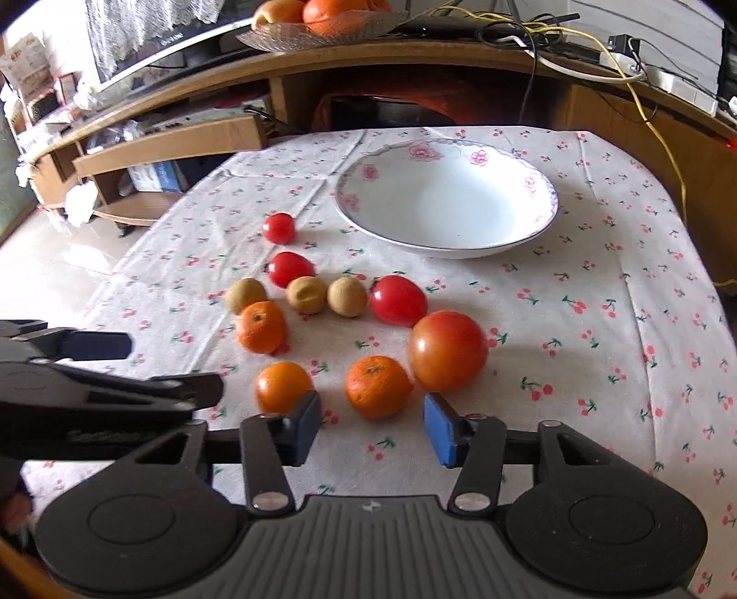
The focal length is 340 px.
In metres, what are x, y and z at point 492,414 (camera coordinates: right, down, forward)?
(0.064, 0.050, 0.170)

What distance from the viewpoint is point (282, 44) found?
0.324m

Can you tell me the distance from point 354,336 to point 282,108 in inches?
16.16

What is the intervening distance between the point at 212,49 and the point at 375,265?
0.847 metres

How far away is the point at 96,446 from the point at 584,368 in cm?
24.0

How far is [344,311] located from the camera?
0.211 m

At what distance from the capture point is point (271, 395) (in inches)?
6.48

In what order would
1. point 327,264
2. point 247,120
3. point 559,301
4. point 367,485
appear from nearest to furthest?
1. point 367,485
2. point 559,301
3. point 327,264
4. point 247,120

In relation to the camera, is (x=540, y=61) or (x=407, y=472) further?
(x=540, y=61)

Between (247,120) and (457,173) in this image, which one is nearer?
(457,173)

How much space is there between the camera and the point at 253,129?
411mm

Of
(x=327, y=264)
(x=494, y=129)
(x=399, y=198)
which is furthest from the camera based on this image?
(x=494, y=129)

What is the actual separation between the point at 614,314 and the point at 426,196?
18.9 centimetres

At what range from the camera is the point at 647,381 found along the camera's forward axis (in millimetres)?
161

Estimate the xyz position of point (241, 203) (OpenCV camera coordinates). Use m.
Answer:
(-0.140, -0.125, 0.336)

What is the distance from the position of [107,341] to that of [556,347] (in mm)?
284

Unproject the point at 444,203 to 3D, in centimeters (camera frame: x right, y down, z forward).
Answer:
(6.4, -10.2, 28.6)

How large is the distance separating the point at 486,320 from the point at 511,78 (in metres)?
0.490

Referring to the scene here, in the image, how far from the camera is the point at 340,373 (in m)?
0.197

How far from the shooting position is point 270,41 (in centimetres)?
31.4

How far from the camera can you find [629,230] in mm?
249

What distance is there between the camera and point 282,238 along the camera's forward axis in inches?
10.69

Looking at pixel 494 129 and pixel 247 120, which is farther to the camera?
pixel 247 120
